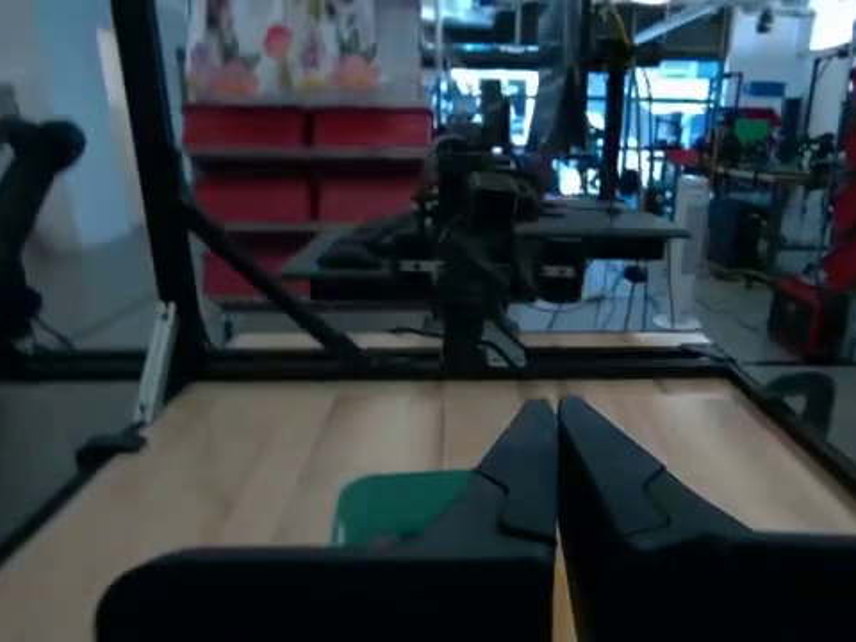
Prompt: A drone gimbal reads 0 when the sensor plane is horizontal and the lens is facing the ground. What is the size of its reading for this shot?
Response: about 72 degrees

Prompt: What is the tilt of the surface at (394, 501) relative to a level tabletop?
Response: about 80 degrees

